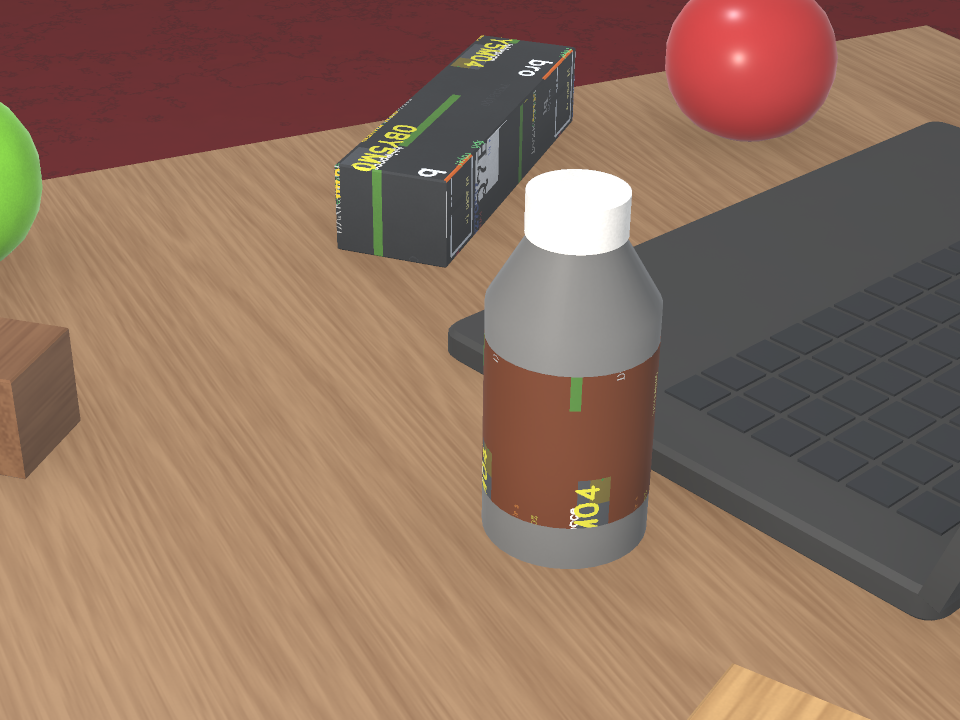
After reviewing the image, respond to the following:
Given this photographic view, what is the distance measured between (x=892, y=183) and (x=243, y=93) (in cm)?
258.8

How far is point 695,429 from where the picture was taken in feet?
1.768

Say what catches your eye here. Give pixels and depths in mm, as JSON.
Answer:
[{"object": "box", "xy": [454, 151], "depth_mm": 673}]

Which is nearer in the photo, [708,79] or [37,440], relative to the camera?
[37,440]

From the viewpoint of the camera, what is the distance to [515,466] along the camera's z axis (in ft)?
1.577

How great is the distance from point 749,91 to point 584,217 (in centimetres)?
32.4

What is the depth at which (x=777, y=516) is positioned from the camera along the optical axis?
50.0 cm

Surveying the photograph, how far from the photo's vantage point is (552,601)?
1.571ft

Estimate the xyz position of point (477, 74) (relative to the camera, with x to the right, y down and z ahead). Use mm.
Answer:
(-1, -132, 752)

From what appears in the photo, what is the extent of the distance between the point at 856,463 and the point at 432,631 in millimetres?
151

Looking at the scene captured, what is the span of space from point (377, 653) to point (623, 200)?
0.473ft

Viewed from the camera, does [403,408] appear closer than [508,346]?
No

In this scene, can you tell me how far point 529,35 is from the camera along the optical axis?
11.493 feet

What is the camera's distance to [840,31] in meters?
3.549

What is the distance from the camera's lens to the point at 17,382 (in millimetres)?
515

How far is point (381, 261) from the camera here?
0.671 meters

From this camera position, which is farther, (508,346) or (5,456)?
(5,456)

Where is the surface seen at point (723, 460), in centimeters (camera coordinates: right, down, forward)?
(7.8, 3.2, 52.3)
